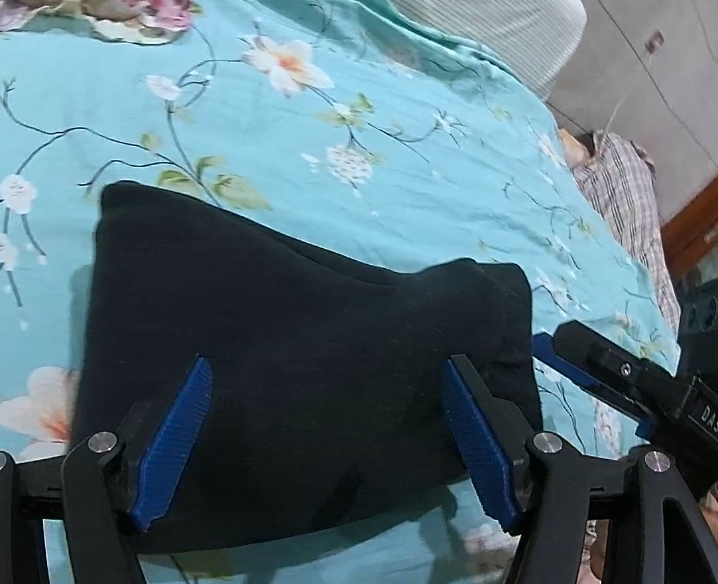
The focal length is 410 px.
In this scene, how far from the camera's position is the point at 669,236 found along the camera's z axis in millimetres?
1533

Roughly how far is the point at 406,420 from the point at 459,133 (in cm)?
43.2

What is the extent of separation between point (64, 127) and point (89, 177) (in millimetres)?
52

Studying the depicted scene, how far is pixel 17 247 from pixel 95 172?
7.6cm

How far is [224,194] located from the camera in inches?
10.68

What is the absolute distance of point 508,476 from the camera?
7.2cm

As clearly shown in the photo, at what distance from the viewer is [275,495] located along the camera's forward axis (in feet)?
0.49

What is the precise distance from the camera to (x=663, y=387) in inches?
5.95

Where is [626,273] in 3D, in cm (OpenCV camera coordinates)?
(47.1, -2.2, 60.7)

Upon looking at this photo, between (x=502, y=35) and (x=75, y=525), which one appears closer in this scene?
(x=75, y=525)

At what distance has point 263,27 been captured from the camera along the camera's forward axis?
0.40 meters

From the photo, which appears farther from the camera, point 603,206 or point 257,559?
point 603,206

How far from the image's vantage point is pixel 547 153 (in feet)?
2.40

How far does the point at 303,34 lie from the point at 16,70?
36.1 cm

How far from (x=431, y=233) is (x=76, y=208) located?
29.2 centimetres

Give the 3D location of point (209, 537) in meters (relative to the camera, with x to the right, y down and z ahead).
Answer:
(-0.056, 0.098, 0.133)

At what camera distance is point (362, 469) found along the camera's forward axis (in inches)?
6.72

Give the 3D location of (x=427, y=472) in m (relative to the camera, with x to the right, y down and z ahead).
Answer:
(0.035, 0.091, 0.191)

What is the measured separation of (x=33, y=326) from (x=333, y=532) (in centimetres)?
19.2

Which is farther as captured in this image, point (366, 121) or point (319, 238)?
point (366, 121)

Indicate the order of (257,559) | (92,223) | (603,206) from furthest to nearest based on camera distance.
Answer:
(603,206) → (92,223) → (257,559)

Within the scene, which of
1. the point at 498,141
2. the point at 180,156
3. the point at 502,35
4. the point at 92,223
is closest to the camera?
the point at 92,223

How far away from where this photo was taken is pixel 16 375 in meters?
0.14
